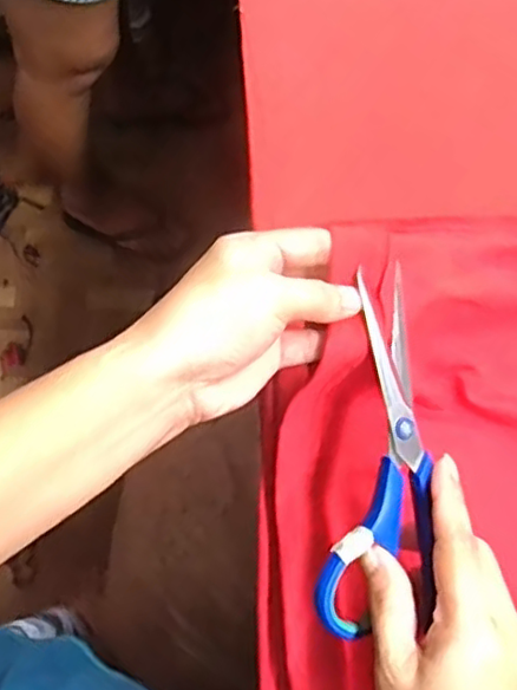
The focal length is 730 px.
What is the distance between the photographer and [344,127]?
54.9 centimetres

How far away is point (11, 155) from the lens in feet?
5.079

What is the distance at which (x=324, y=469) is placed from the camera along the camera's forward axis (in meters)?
0.425

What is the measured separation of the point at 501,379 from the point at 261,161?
229mm

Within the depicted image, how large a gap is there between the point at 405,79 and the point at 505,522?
33.3cm

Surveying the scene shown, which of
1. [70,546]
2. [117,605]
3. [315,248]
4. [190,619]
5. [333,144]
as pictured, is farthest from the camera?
[70,546]

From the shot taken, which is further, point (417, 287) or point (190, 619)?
point (190, 619)

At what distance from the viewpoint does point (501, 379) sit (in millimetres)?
429

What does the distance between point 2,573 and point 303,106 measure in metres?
0.960

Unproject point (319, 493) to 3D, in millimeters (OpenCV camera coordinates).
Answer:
(34, 82, 421)

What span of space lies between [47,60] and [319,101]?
0.548m

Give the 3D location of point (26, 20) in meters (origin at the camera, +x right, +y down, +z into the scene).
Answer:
(-0.287, -0.401, 0.861)

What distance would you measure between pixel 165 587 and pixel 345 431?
0.628 metres

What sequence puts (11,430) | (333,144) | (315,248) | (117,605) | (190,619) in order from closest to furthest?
(11,430), (315,248), (333,144), (190,619), (117,605)

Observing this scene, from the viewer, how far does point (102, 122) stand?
1.580 m

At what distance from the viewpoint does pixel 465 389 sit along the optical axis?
0.428m

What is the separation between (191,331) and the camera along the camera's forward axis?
0.315m

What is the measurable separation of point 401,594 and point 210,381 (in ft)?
0.419

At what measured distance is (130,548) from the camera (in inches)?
41.61

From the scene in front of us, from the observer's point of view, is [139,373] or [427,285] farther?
[427,285]

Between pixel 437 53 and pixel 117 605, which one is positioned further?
pixel 117 605

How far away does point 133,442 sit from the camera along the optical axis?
32.0cm

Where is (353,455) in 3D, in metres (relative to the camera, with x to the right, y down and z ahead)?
(0.053, 0.062, 0.423)
